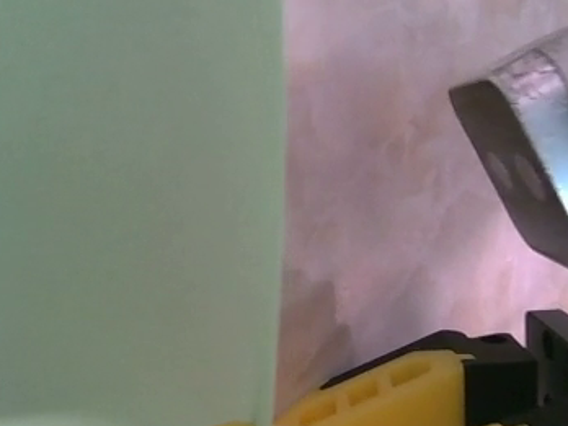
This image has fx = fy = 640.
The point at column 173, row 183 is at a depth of 0.134 meters.
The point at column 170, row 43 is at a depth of 0.133 meters.
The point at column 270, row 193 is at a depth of 0.153 meters.
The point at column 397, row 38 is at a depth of 0.184 meters.
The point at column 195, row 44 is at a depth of 0.137 meters.
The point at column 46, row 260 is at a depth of 0.116 meters.
